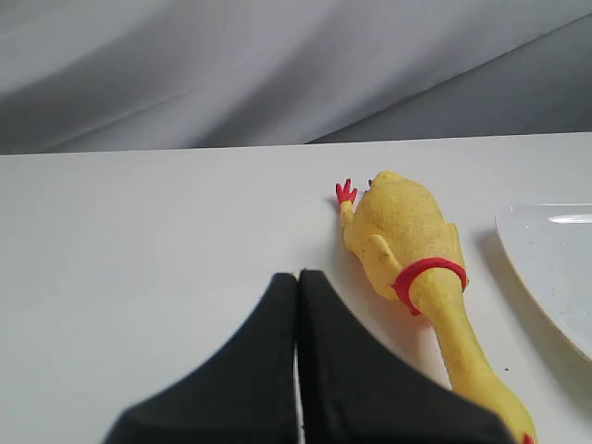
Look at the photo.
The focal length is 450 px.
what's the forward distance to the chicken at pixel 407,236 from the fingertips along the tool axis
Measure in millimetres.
about 203 mm
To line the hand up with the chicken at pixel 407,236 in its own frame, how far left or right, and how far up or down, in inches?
right: 3 in, then down: 3 in
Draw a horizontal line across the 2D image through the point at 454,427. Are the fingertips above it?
yes
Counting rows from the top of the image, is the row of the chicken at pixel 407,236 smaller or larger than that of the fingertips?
smaller
